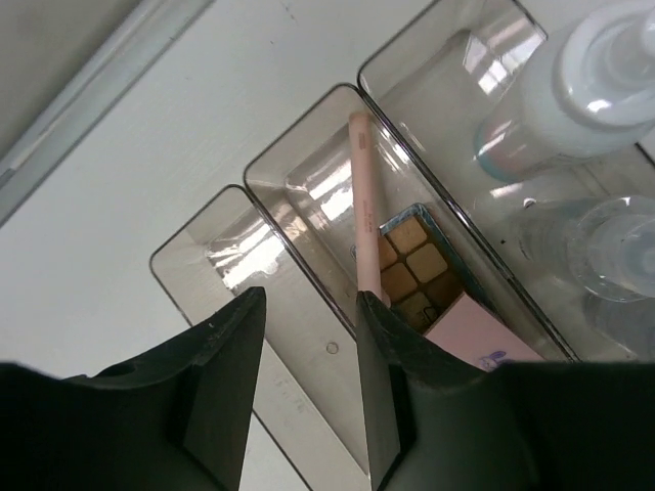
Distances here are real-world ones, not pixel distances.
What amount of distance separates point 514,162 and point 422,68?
0.101 m

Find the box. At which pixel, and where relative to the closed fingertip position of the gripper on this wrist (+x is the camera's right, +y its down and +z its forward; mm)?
(219, 256), offset (-70, -14, 141)

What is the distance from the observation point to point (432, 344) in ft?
0.306

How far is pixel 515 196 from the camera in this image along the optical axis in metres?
0.239

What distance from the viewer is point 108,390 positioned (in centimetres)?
4.5

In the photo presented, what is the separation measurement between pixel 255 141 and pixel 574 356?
0.246m

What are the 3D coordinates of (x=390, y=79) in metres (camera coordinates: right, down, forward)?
(0.042, -0.108, 0.249)

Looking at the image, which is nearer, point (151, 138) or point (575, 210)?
point (575, 210)

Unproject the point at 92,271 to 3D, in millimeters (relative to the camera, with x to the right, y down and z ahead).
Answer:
(-186, 16, 320)

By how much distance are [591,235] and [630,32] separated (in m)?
0.074

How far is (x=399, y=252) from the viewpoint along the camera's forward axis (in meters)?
0.239

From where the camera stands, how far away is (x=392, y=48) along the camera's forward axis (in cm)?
24.7

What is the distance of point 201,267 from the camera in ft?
0.968

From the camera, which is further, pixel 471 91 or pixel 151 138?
pixel 151 138

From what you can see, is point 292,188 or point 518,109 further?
point 292,188

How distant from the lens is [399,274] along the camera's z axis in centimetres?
24.0

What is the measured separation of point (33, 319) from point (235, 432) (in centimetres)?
32.7

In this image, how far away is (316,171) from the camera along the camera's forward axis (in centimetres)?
26.7

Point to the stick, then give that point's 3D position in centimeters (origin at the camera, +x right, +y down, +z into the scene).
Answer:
(361,194), at (2.2, -3.3, 23.3)
